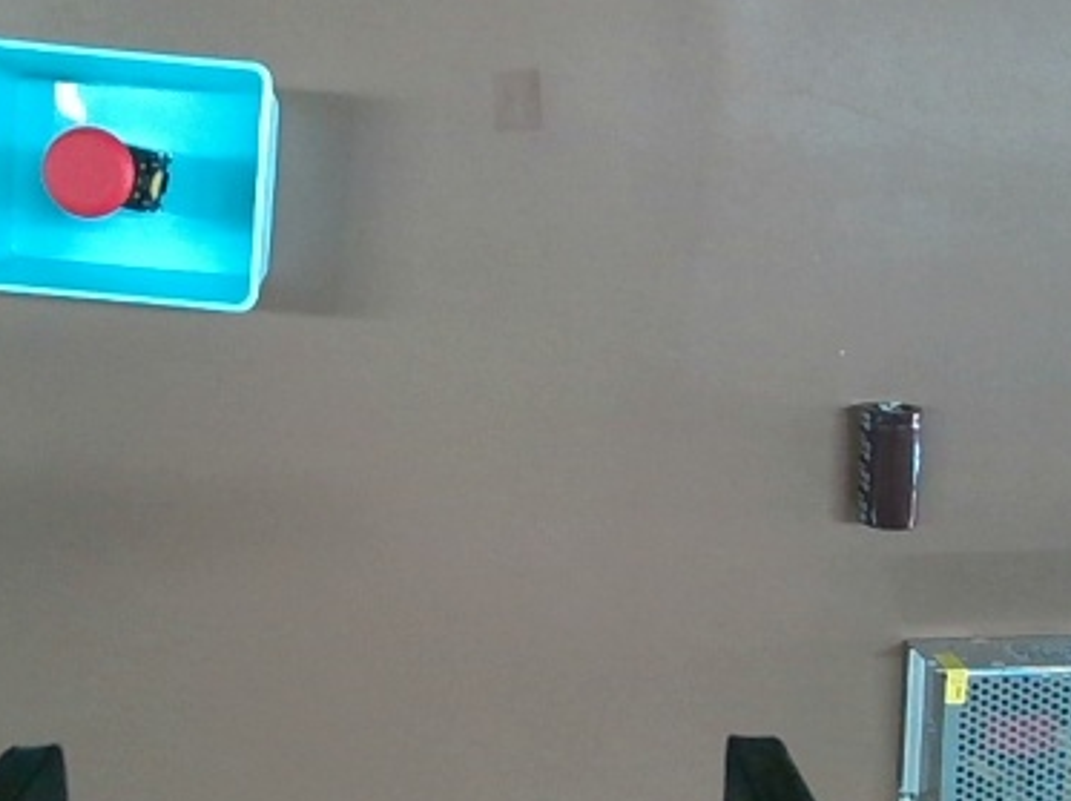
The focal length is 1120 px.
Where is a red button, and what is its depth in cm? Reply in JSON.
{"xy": [84, 162], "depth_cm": 47.3}
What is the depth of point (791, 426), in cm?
58.1
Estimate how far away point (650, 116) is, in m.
0.56
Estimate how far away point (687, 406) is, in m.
0.58
